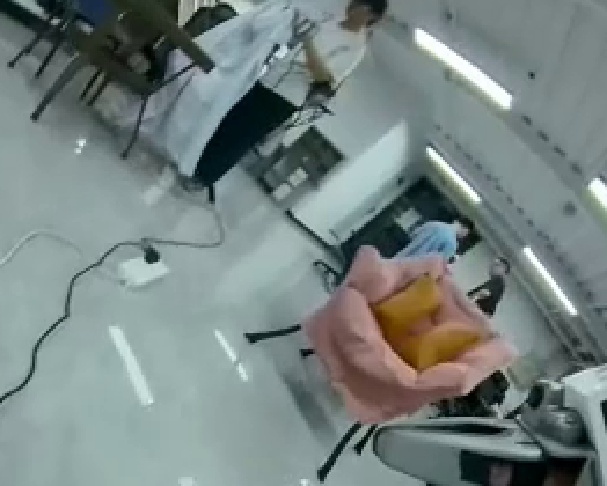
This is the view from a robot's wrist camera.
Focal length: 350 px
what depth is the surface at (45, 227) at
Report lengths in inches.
32 inches
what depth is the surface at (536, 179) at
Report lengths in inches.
166 inches
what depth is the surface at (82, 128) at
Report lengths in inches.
60 inches
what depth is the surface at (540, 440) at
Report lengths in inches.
7 inches
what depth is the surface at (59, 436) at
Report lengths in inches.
17 inches
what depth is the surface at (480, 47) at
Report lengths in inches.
136 inches
